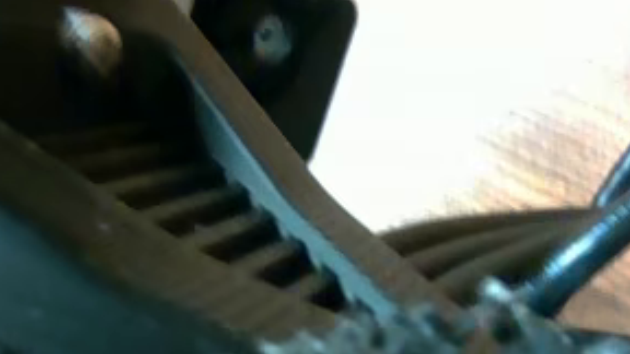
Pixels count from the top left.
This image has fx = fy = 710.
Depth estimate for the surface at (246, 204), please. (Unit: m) 0.076 m
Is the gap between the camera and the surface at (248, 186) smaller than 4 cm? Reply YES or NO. NO
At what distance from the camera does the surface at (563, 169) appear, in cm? 21.5 cm
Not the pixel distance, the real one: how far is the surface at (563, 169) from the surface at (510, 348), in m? 0.170 m
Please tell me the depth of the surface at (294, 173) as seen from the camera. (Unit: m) 0.080 m
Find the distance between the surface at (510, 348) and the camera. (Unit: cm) 5.6 cm
